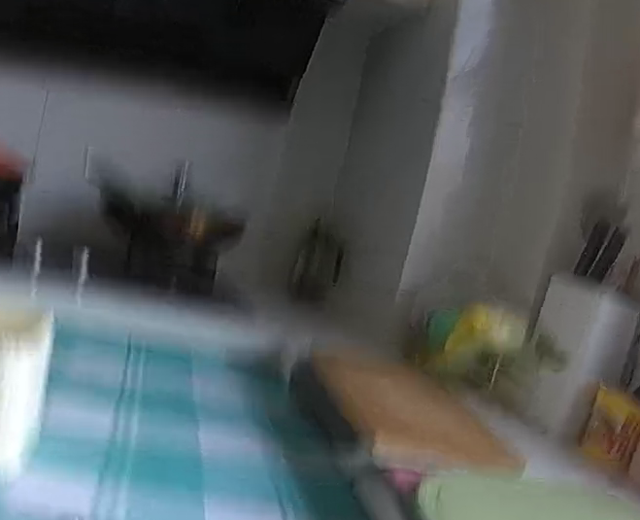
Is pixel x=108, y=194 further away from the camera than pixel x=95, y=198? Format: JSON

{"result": false}

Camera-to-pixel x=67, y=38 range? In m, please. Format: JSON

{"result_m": 1.244}

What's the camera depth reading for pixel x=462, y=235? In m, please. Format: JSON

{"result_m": 1.175}

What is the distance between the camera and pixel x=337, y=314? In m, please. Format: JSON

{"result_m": 1.364}

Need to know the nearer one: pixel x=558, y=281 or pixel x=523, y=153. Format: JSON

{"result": "pixel x=558, y=281"}

